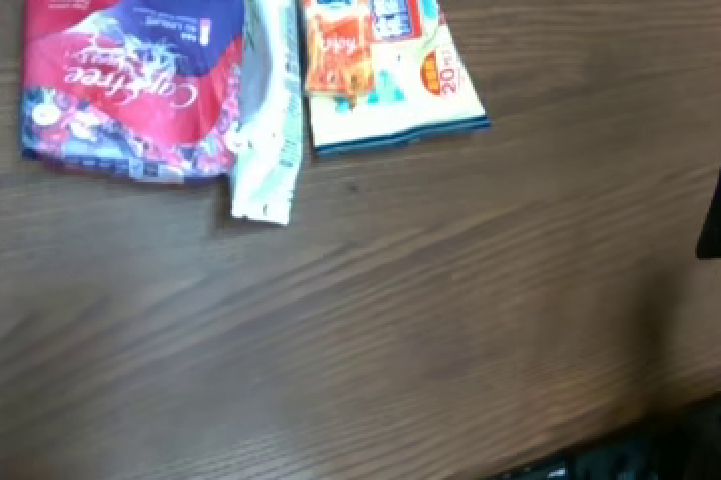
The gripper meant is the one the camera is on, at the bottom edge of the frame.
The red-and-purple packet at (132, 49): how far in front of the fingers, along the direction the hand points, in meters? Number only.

0.331

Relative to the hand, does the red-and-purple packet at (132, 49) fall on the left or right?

left

